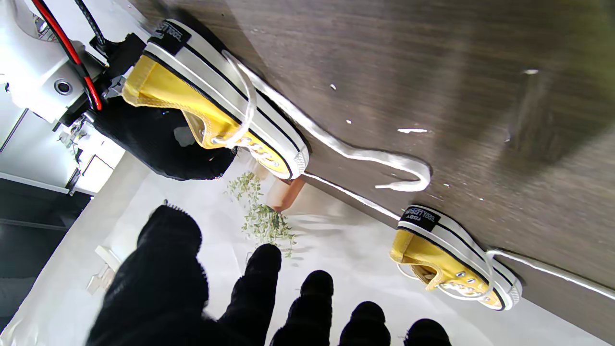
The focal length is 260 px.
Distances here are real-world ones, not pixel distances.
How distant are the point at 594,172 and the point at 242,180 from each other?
27.46 inches

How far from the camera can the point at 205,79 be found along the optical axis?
198 mm

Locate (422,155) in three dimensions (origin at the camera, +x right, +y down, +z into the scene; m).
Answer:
(0.084, -0.021, 0.178)

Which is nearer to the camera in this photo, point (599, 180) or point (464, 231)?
point (599, 180)

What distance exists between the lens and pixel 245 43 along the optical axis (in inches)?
6.82

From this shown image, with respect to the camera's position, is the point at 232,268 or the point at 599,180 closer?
the point at 599,180

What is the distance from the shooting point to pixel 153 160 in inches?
10.85

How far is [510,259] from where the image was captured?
26.3cm

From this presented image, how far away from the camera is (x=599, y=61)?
65 millimetres

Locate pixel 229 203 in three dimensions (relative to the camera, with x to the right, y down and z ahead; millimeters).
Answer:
(-192, 47, 737)

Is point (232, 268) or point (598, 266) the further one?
point (232, 268)

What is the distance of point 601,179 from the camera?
0.334 feet

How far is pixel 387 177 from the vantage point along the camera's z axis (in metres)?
0.258

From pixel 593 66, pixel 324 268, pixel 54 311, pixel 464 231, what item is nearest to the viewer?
pixel 593 66

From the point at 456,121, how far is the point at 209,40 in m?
0.179

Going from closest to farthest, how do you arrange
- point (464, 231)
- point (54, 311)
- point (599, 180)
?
1. point (599, 180)
2. point (464, 231)
3. point (54, 311)

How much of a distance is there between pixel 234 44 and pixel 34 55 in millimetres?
165

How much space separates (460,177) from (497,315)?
373 millimetres

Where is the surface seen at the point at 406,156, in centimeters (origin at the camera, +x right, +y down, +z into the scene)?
(7.8, -2.2, 18.9)

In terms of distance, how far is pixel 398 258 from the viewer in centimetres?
26.1

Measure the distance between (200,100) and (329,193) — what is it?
0.418m

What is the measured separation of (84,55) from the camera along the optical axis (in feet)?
0.742

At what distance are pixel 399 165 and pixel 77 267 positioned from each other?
1.048 m
